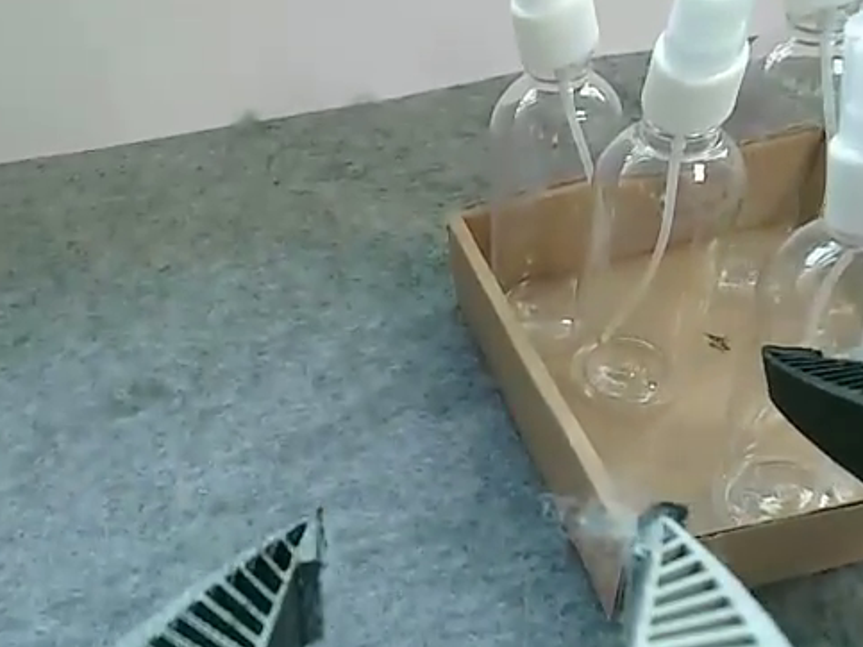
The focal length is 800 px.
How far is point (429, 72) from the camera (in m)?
0.435
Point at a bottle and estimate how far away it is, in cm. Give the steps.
Location: (669, 184)
Edge pixels: (592, 185), (741, 204)
Span in the image = √((741 − 592)² + (204 − 185)²) = 150 px
True span ≈ 4.2 cm
Depth = focal length × true span ÷ span in the image = 800 × 4.2 ÷ 150 = 22.4 cm
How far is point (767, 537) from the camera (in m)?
0.206
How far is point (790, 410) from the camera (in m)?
0.173
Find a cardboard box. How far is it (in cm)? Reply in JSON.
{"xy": [770, 551], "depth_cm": 21.3}
